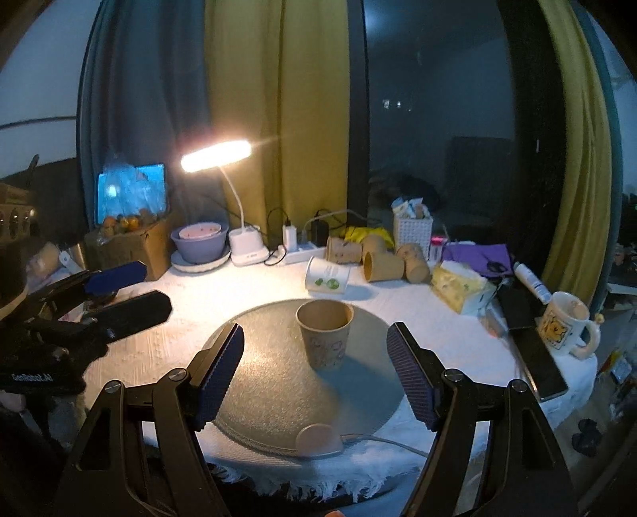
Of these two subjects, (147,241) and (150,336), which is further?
(147,241)

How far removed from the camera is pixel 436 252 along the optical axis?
61.1 cm

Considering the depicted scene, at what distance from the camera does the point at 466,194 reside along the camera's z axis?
0.822 metres

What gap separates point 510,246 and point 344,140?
96.0 centimetres

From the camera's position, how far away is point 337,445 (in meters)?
0.207

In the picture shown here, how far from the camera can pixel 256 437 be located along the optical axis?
22.3 cm

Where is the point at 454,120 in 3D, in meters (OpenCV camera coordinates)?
(0.509, -0.510, 0.687)

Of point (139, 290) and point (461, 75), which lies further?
point (461, 75)

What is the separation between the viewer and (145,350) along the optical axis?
0.328 metres

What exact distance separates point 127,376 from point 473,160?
1.200 meters

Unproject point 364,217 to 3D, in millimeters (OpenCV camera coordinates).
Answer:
(151, -132, 746)

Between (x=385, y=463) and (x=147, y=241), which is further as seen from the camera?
(x=147, y=241)

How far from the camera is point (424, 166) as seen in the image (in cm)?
74.1

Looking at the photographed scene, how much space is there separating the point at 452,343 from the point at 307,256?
16.88 inches

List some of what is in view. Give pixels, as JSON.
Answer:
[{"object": "glass disc", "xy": [270, 381]}]

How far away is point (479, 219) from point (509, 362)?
798 mm

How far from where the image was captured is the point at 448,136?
2.326ft

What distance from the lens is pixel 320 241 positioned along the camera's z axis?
675mm
